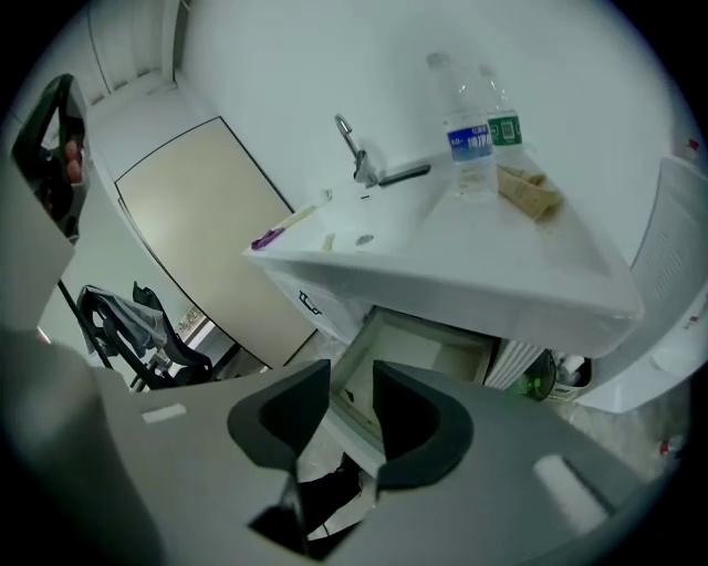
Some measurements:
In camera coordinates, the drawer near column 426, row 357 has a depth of 32 cm.
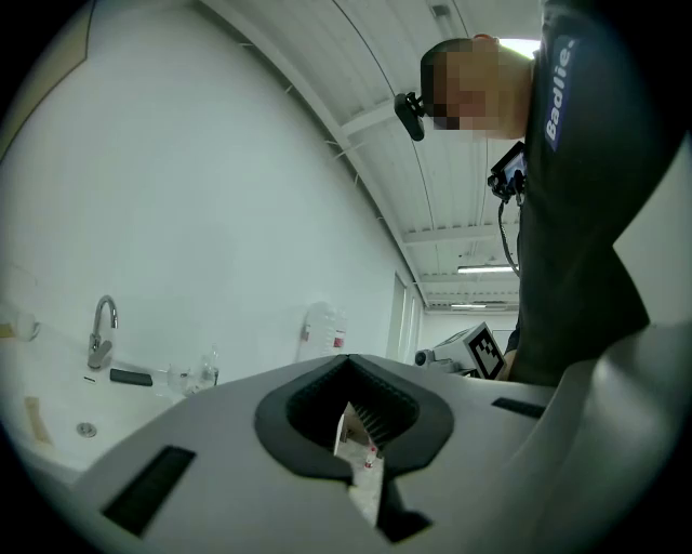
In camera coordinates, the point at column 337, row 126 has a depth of 113 cm.
